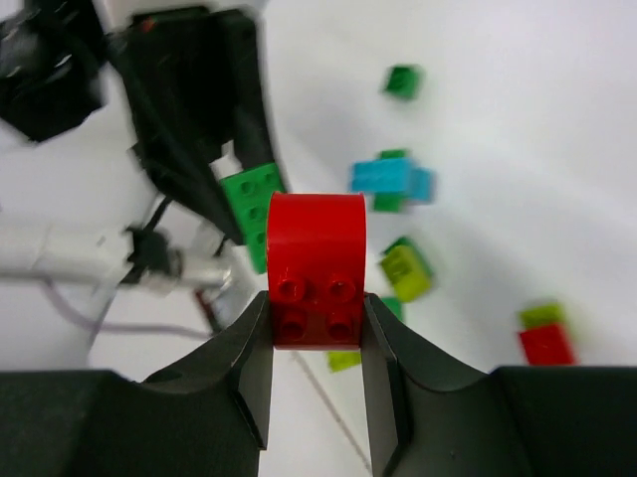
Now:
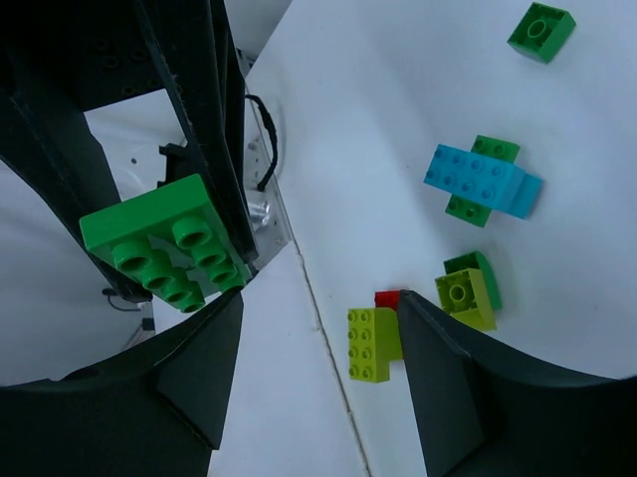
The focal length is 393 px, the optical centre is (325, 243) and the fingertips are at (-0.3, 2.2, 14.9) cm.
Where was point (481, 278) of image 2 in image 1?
[411, 253]
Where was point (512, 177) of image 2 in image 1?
[408, 166]
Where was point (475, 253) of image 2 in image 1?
[403, 238]
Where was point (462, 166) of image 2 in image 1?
[373, 170]
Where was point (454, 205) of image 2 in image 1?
[377, 202]
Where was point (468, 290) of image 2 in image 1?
[403, 264]
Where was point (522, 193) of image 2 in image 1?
[420, 181]
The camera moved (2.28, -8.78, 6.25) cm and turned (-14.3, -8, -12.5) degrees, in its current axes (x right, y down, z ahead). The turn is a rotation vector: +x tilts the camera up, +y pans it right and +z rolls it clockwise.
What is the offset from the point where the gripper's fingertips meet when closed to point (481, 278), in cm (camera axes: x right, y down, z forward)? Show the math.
In image 1: (411, 253)
Lens distortion: small
Without the rotation = (411, 253) rotated by (14.3, 8, 12.5) degrees = (479, 179)
Shift in y = 179 − 278 = -99 px
Pixels from centre = 179 − 243 = -64 px
Depth = (focal length × move down − pixels from centre × move ahead) ÷ shift = (393 × (-8.78) − (-64) × 6.25) ÷ (-99) = (-3450.54 − (-400)) ÷ (-99) = -3050.54 ÷ (-99) = 30.8 cm
Right of the camera = (x − centre x) × depth ÷ focal length = (481 − 325) × 30.8 ÷ 393 = 12.2 cm
Down from the camera = (y − centre y) × depth ÷ focal length = (278 − 243) × 30.8 ÷ 393 = 2.7 cm
From the fingertips = (right, down, depth) − fingertips = (12.2, 2.7, 30.8) − (-0.3, 2.2, 14.9) = (12.5, 0.5, 15.9) cm
Would closing now pinch that exact spot? no
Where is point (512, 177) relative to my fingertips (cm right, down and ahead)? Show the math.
In image 1: (408, 166)
Lens distortion: small
Without the rotation = (408, 166) rotated by (14.3, 8, 12.5) degrees = (505, 81)
Shift in y = 81 − 177 = -96 px
Pixels from centre = 81 − 243 = -162 px
Depth = (focal length × move down − pixels from centre × move ahead) ÷ shift = (393 × (-8.78) − (-162) × 6.25) ÷ (-96) = (-3450.54 − (-1012.5)) ÷ (-96) = -2438.04 ÷ (-96) = 25.4 cm
Right of the camera = (x − centre x) × depth ÷ focal length = (512 − 325) × 25.4 ÷ 393 = 12.1 cm
Down from the camera = (y − centre y) × depth ÷ focal length = (177 − 243) × 25.4 ÷ 393 = -4.3 cm
From the fingertips = (right, down, depth) − fingertips = (12.1, -4.3, 25.4) − (-0.3, 2.2, 14.9) = (12.4, -6.5, 10.5) cm
Would closing now pinch that exact spot? no
